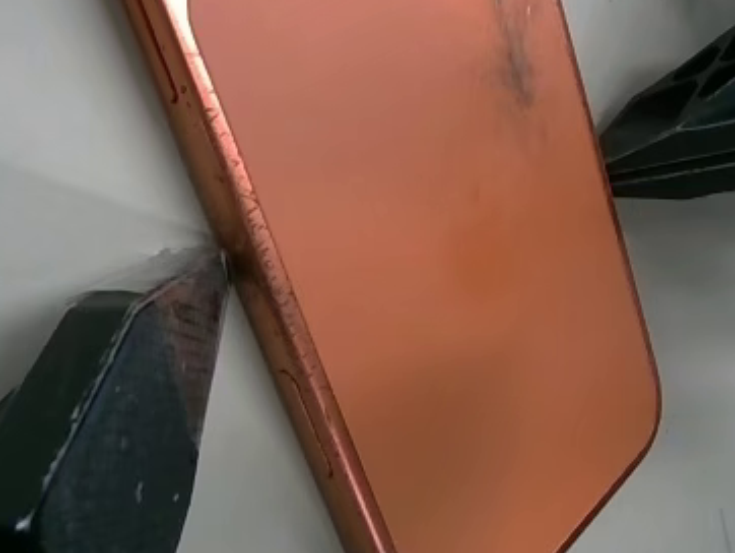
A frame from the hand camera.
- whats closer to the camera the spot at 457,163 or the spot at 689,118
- the spot at 457,163
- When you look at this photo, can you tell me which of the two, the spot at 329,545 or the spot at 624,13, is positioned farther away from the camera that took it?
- the spot at 624,13
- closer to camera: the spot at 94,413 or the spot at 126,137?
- the spot at 94,413
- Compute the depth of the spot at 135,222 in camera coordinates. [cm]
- 10 cm
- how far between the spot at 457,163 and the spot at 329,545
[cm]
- 6 cm
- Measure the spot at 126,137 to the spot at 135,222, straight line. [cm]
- 1 cm
